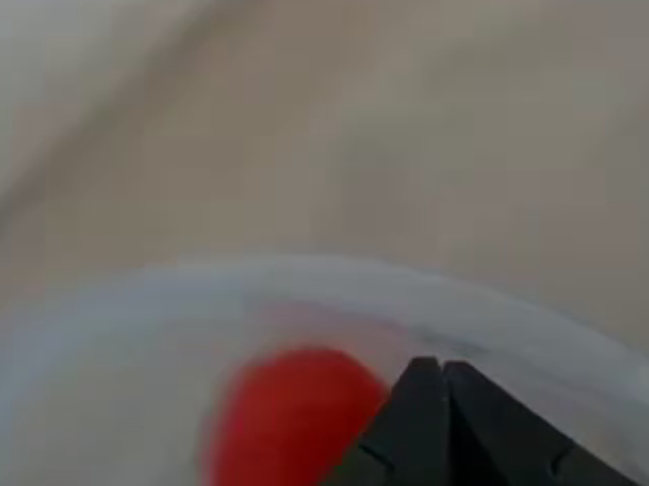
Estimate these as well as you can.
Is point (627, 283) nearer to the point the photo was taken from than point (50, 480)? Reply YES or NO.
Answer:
YES
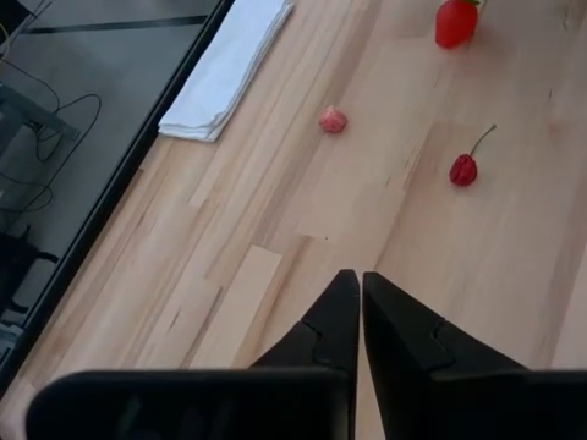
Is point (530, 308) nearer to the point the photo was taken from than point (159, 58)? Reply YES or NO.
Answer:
YES
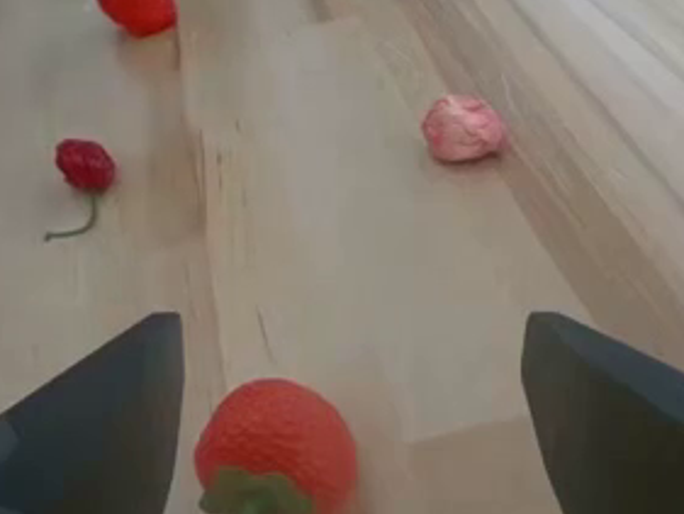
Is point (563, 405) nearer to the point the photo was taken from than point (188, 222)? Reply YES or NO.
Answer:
YES
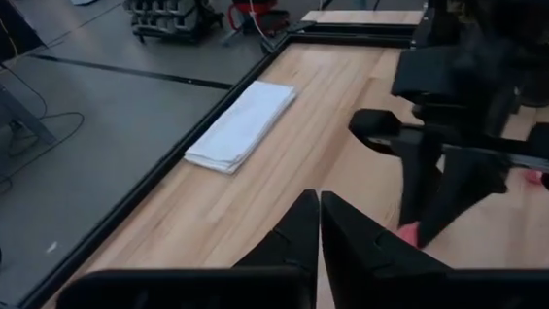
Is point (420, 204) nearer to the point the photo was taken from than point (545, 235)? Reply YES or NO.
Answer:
YES
